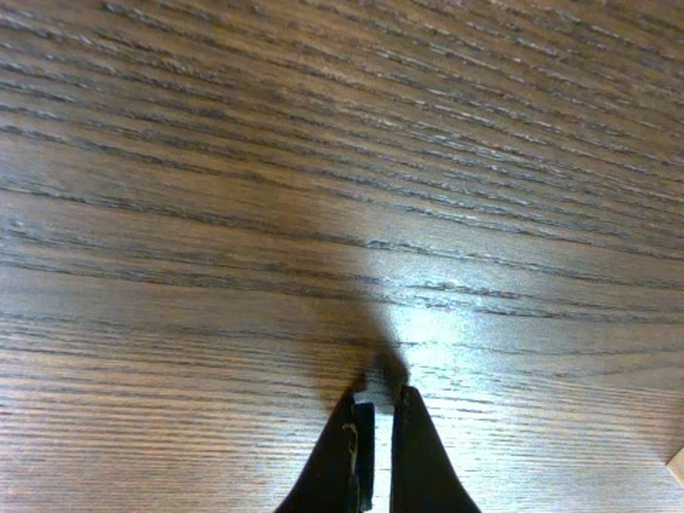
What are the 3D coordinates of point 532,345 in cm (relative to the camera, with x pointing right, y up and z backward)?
(4.1, -1.9, -9.7)

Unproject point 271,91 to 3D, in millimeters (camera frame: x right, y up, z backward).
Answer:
(-9, 22, -62)

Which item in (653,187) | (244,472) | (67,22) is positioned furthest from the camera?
(244,472)

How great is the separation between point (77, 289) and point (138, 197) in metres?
0.019

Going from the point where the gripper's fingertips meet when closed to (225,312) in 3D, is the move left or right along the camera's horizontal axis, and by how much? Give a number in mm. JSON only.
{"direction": "left", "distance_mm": 23}

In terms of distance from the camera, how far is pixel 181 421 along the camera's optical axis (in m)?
0.090

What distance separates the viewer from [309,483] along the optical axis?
6.6 cm

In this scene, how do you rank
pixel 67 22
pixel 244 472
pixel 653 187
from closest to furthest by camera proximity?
pixel 67 22 < pixel 653 187 < pixel 244 472

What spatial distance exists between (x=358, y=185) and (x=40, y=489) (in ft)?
0.285

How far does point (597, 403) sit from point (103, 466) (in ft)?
0.371

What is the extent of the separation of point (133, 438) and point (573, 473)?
11.6 centimetres

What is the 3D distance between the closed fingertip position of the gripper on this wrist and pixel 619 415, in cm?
7.2

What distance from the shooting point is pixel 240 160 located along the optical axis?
6.6 cm

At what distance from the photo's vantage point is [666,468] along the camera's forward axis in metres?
0.136

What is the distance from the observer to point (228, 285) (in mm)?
76

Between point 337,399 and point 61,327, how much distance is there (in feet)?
0.167

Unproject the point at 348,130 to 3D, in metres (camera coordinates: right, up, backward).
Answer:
(0.001, 0.018, -0.066)

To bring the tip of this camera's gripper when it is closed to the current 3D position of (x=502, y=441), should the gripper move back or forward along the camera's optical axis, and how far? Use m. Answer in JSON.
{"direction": "forward", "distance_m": 0.018}

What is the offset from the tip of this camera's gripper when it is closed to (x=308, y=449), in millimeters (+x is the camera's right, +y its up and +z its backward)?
(-11, -8, -6)

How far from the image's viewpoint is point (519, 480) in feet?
0.409

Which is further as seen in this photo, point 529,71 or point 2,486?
point 2,486

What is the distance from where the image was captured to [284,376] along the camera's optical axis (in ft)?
0.291

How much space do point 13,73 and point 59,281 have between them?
29mm

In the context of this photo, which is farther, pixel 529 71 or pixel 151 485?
pixel 151 485

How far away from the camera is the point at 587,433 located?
118 mm

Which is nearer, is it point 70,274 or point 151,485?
point 70,274

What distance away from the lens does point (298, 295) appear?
7.9cm
